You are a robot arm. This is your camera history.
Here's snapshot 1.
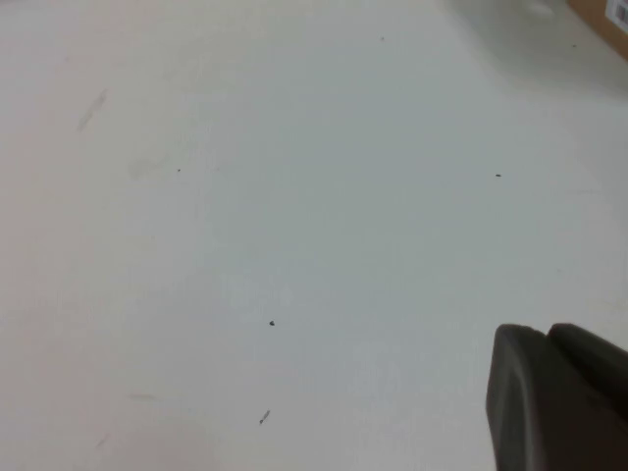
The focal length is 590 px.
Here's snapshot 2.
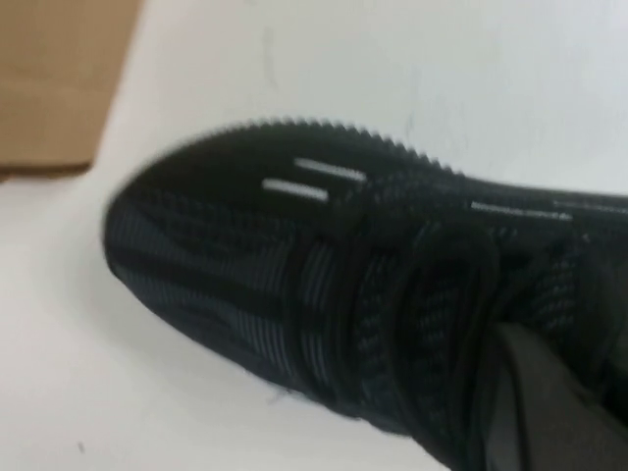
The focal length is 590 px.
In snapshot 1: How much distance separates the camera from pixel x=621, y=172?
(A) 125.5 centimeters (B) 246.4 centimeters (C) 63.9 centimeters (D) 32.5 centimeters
D
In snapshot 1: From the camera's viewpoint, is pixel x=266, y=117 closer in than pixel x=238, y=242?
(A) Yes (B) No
B
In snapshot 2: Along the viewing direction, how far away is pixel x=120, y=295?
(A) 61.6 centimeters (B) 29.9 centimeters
B
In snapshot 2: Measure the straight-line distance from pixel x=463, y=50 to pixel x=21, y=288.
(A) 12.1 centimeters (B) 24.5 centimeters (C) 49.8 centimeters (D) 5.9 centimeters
B
